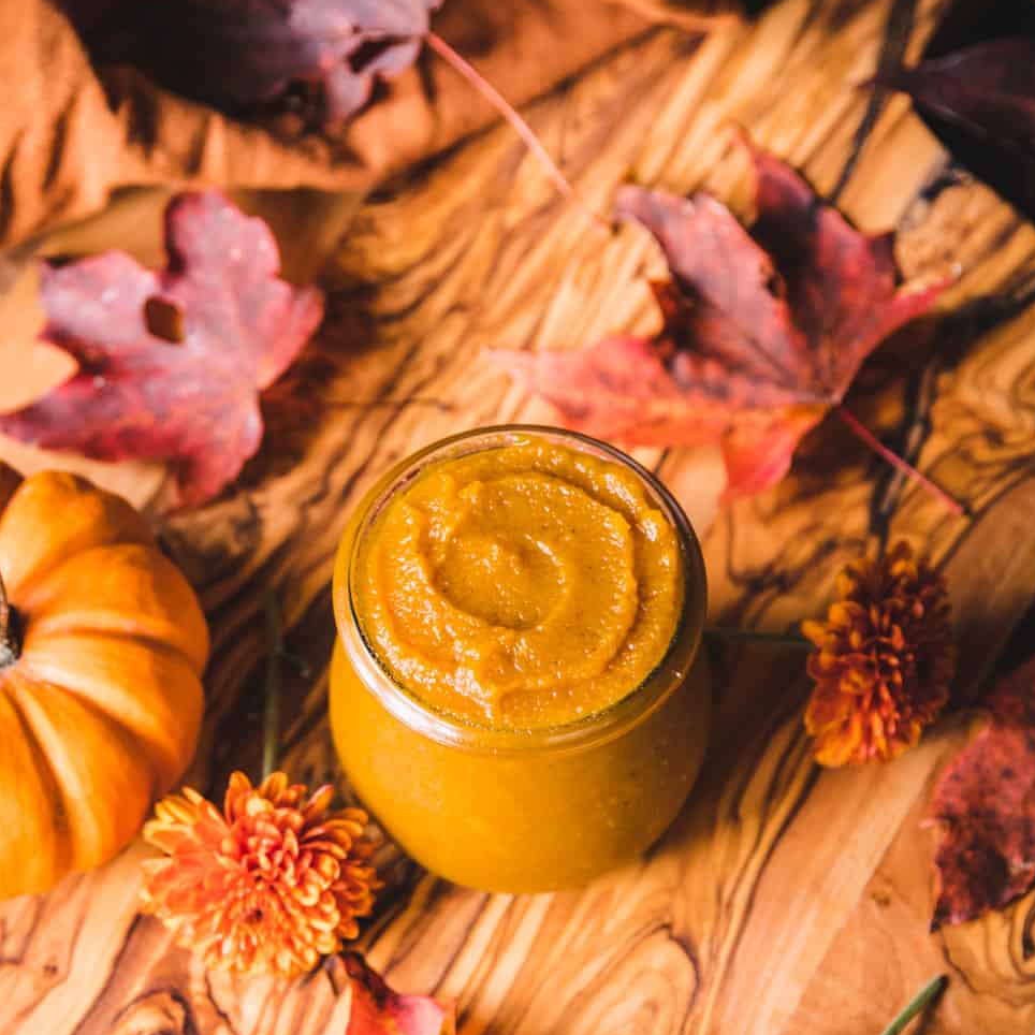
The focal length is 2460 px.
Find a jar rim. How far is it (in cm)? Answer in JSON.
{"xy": [516, 737], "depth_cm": 48.2}
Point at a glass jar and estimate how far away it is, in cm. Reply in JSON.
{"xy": [520, 769], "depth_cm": 49.5}
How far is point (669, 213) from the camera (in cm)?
61.0
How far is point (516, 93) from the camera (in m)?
0.636
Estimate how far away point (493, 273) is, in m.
0.622
